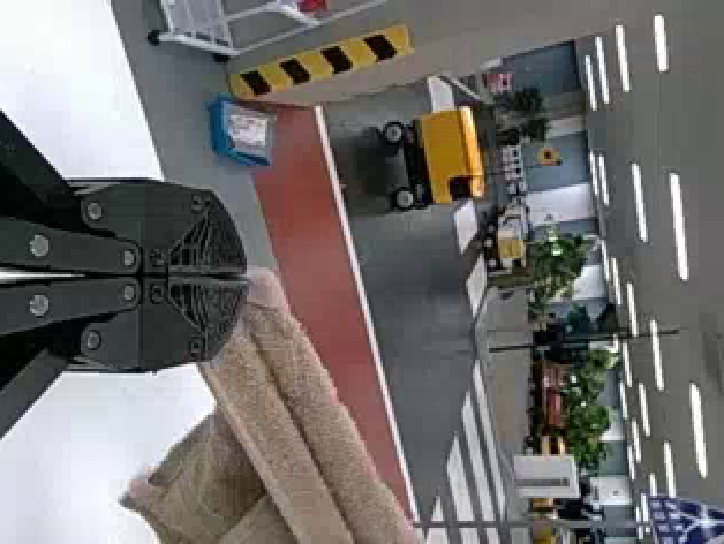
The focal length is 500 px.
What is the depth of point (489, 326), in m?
7.650
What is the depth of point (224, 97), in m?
2.072
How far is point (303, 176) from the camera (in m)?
2.687
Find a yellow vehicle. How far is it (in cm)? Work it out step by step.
Position in the image: (434, 141)
Endpoints: (424, 117), (441, 201)
Apparent span = sqrt((441 - 424)**2 + (201 - 117)**2) = 86 px
Actual span ~ 67.6 cm
Depth = focal length * actual span / apparent span = 500 * 67.6 / 86 = 393.0 cm
